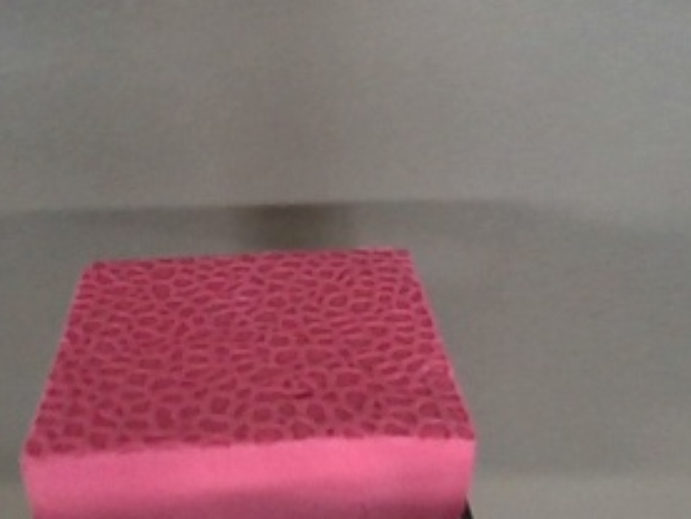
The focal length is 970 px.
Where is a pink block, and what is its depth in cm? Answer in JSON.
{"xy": [250, 445], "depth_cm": 12.4}
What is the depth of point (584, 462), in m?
0.24
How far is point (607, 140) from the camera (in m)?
0.21
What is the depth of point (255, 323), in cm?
15.6
